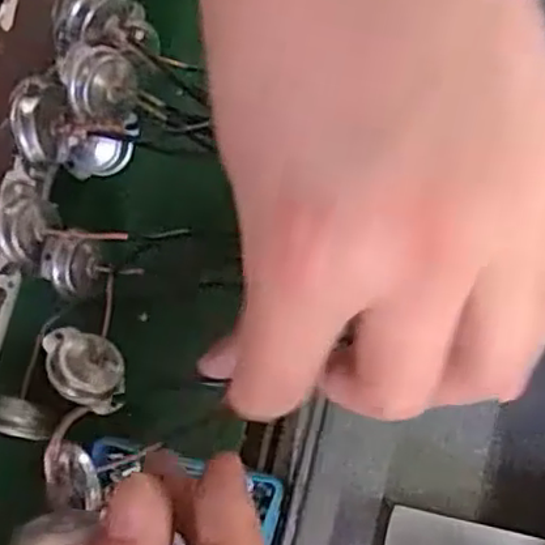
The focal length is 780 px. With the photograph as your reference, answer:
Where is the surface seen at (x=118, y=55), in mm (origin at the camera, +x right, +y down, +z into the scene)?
(-53, -76, 288)

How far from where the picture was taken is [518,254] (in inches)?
6.41

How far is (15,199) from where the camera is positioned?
298mm

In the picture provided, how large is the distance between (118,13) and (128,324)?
116mm

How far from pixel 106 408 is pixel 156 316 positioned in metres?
0.046

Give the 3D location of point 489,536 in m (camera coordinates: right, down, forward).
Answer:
(0.071, 0.087, 0.243)

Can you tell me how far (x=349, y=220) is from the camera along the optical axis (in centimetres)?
15.1

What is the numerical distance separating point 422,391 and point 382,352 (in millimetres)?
14

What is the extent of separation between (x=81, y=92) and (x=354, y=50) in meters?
0.158

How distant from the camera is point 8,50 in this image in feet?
1.126

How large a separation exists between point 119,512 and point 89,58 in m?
0.171

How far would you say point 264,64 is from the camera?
161mm

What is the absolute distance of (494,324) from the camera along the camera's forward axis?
176 millimetres

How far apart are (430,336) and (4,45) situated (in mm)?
254

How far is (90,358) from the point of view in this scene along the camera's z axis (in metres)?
0.294

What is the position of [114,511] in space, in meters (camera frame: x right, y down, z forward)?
(-0.035, 0.054, 0.177)

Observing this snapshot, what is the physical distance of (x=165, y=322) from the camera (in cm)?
32.0

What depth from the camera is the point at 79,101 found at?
0.947 ft
